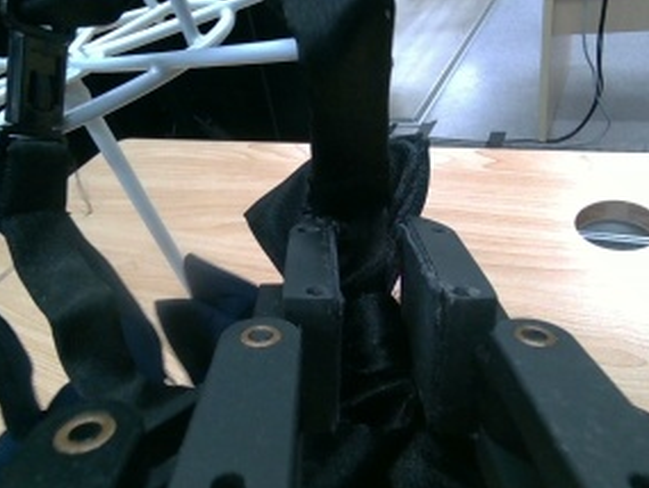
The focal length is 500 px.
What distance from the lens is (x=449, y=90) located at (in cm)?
185.5

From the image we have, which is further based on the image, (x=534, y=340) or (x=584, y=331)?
(x=584, y=331)

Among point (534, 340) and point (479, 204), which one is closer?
point (534, 340)

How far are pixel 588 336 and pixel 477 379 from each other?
0.723 feet

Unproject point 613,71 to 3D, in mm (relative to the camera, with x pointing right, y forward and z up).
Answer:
(982, 1647, 584)

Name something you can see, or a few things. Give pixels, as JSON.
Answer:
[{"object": "black bow tie", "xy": [365, 304]}]

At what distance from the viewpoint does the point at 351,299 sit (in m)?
0.097

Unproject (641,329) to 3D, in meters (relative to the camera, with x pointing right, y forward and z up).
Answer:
(0.166, 0.256, -0.045)

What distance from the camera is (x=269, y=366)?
65 mm

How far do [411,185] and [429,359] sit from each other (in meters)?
0.049

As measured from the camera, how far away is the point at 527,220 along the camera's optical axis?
13.28 inches

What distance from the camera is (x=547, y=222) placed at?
1.087 ft

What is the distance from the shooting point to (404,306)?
9.4 cm

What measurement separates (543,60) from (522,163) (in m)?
1.129

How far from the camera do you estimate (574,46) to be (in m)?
1.428

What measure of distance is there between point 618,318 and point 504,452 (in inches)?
9.41

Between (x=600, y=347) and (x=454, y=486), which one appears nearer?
(x=454, y=486)

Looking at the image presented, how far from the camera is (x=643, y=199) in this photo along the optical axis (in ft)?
1.069
